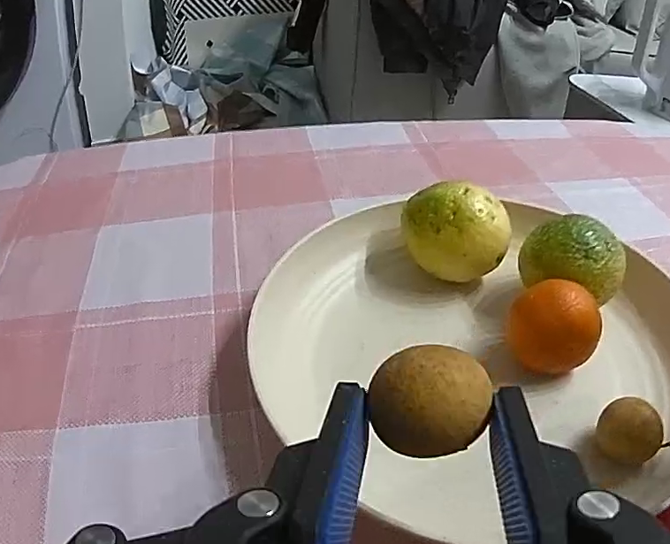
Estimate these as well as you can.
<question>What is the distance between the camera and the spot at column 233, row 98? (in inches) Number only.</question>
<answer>56</answer>
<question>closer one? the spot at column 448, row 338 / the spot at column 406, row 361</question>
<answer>spot at column 406, row 361</answer>
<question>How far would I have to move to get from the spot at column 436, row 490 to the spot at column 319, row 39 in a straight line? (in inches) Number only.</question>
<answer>58</answer>
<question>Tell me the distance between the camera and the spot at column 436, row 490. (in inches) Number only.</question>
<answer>7</answer>
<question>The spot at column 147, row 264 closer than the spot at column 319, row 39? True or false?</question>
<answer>True.</answer>
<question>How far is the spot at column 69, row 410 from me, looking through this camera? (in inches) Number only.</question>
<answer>8</answer>
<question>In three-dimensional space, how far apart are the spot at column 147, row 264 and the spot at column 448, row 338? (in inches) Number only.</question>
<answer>7</answer>
